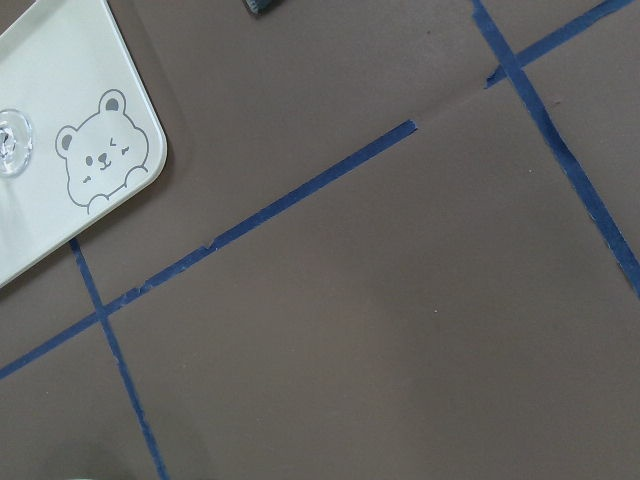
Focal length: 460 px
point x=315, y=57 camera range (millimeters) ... 357
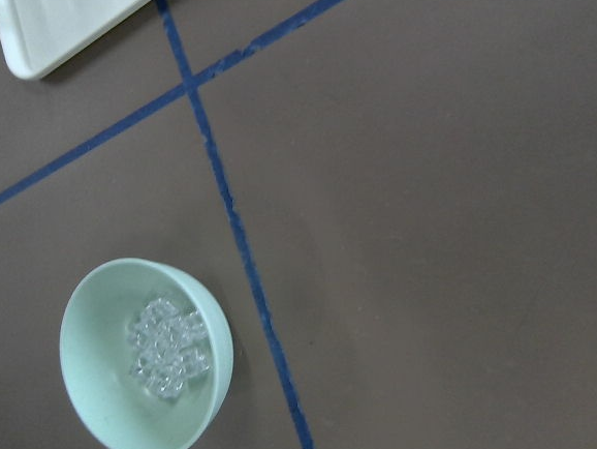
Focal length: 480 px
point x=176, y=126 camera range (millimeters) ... 373
